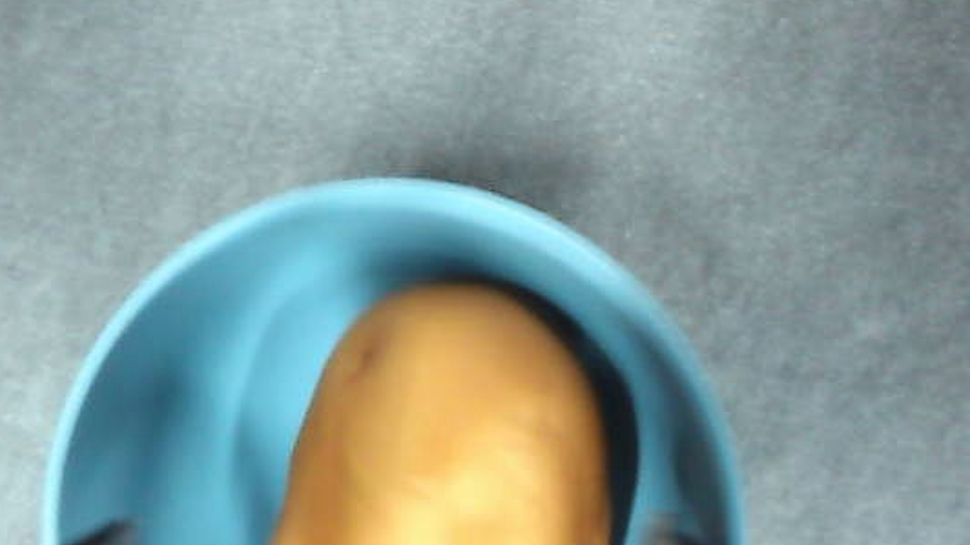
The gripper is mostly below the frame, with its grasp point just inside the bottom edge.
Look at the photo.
Fingertips to the potato: how far? (Unit: m) Number only. 0.007
If you want to line up with the blue bowl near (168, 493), is it a left or a right move? left
What's the along-axis gap between the gripper tips and the blue bowl? (Unit: m) Number only. 0.041
